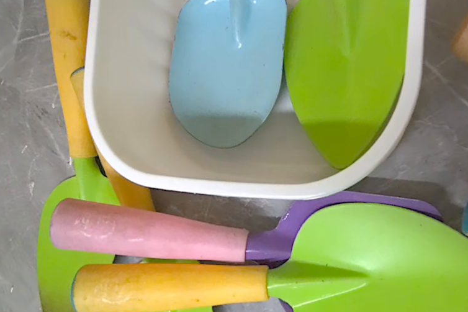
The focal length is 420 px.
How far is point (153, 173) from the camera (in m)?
0.194
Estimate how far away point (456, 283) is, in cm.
19.2
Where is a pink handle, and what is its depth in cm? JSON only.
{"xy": [97, 229], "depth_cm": 21.7}
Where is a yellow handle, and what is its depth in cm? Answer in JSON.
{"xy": [113, 288], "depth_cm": 21.5}
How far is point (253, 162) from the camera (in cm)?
23.7
